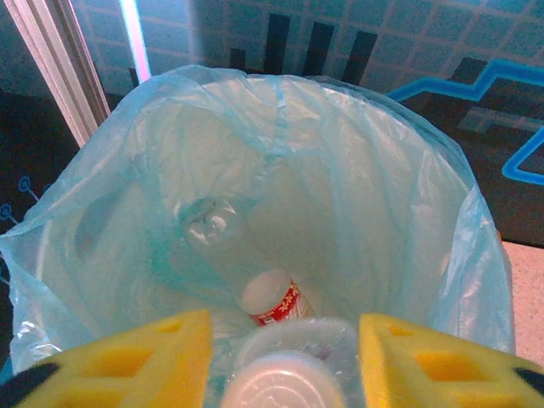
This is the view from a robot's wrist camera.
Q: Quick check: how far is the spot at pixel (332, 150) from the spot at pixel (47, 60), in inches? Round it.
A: Measured point to point, the spot at pixel (332, 150) and the spot at pixel (47, 60) are 12 inches apart.
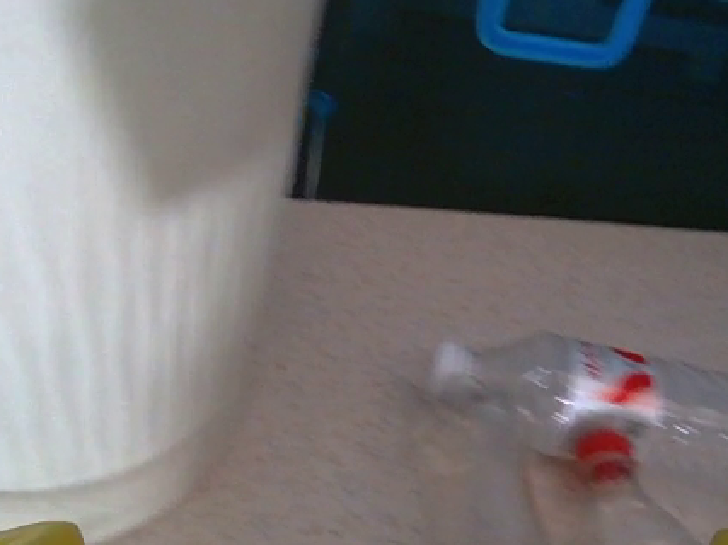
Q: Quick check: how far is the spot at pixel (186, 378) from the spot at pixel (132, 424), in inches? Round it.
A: Measured point to point, the spot at pixel (186, 378) and the spot at pixel (132, 424) are 1 inch apart.
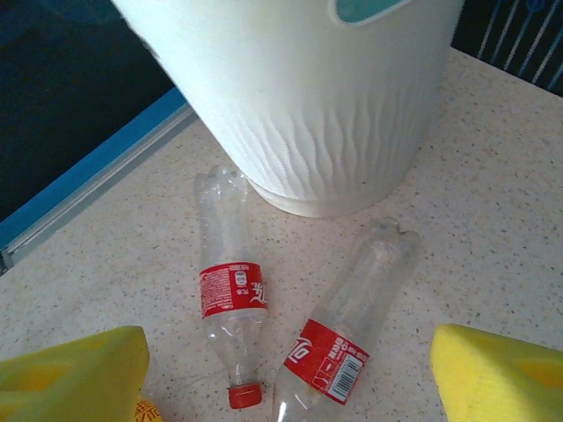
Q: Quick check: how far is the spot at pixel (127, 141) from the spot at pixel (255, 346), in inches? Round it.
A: Measured point to point, the spot at pixel (127, 141) and the spot at pixel (255, 346) are 16 inches apart.
